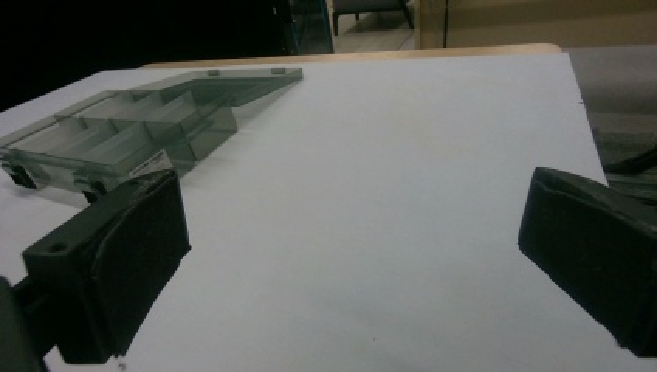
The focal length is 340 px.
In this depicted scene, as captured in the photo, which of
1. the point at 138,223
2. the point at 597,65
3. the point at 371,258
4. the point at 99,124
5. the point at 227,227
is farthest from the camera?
the point at 597,65

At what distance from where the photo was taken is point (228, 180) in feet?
0.90

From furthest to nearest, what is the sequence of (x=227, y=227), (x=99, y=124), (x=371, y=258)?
(x=99, y=124), (x=227, y=227), (x=371, y=258)

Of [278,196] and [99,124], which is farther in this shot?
[99,124]

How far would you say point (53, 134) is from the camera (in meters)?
0.32

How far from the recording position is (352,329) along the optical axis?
0.495 ft

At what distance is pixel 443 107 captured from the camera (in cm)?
30.3

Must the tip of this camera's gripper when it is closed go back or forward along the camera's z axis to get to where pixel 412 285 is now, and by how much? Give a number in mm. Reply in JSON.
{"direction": "forward", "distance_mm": 50}

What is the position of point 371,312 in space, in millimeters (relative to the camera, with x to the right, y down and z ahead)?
(20, 59, 156)

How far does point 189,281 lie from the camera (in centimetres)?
19.3

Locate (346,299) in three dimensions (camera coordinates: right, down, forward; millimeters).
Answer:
(9, 56, 164)

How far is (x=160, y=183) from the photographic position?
8.1cm

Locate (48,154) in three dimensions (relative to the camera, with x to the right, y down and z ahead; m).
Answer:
(-0.231, -0.026, 0.277)

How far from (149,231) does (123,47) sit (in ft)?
3.62

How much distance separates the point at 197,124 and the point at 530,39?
1.44 metres

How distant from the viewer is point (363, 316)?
0.15 m

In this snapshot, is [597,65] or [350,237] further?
[597,65]

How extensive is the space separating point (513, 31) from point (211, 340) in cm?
154.7

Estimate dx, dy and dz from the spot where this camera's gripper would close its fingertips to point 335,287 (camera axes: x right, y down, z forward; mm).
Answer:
(-5, 45, 59)

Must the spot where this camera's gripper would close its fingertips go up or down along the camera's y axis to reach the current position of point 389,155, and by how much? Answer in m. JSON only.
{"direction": "up", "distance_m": 0.029}

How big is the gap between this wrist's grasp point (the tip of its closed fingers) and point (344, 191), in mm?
121

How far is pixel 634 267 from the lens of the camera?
0.202 feet

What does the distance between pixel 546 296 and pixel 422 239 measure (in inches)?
2.43

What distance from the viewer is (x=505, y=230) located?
0.18 m

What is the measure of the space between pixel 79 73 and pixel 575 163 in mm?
1049

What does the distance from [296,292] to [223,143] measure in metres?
0.20

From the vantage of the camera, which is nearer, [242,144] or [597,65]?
[242,144]
